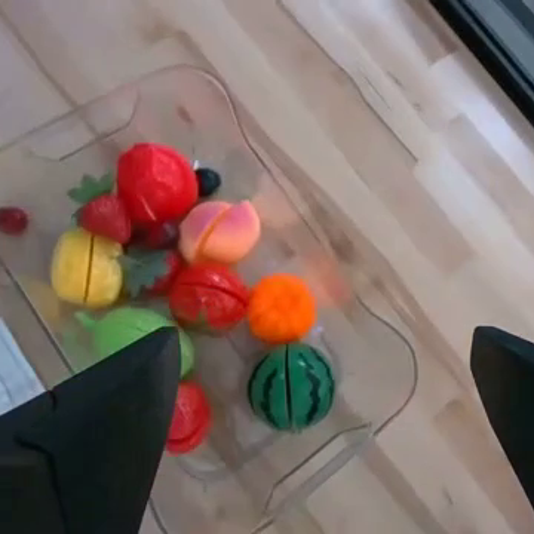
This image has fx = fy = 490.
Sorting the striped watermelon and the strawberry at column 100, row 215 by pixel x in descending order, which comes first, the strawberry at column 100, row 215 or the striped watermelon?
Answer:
The striped watermelon.
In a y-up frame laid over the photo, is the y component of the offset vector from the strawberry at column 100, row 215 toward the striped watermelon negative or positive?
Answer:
Negative.
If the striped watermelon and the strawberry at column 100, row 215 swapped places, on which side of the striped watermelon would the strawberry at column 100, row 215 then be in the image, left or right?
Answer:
Right.
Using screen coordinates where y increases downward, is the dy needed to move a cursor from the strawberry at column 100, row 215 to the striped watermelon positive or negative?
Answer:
Positive.
